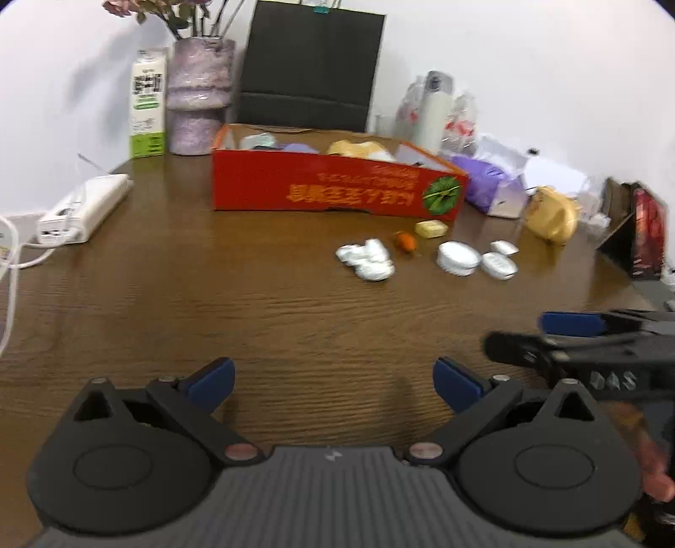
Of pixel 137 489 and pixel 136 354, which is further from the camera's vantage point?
pixel 136 354

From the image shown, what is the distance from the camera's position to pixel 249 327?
0.194 meters

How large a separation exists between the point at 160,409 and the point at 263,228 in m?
0.251

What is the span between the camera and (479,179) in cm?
47.5

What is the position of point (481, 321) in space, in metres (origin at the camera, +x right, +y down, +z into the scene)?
(0.118, 0.032, 0.234)

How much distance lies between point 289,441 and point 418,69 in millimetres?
764

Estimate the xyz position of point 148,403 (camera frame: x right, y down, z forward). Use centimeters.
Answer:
(-5.7, 3.8, 7.9)

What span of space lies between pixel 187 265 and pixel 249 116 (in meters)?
0.404

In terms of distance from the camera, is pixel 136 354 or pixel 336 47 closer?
pixel 136 354

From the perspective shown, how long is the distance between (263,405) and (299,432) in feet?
0.078

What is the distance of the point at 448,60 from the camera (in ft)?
1.925

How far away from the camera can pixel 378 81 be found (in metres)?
0.606

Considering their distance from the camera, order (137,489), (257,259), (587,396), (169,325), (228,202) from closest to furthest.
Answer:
(137,489), (587,396), (169,325), (257,259), (228,202)

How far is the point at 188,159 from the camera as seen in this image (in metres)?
0.504

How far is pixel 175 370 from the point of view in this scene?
0.157 m

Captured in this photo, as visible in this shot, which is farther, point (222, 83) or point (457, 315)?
point (222, 83)

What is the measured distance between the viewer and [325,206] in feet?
1.172

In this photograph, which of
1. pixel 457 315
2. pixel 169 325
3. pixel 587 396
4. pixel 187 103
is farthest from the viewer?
pixel 187 103

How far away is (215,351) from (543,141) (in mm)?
1022

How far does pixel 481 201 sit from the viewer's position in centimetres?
48.1

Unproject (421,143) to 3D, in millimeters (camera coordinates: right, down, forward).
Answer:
(177, -284, 591)

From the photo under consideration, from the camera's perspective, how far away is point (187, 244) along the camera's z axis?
0.871 ft

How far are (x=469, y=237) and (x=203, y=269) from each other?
0.312m
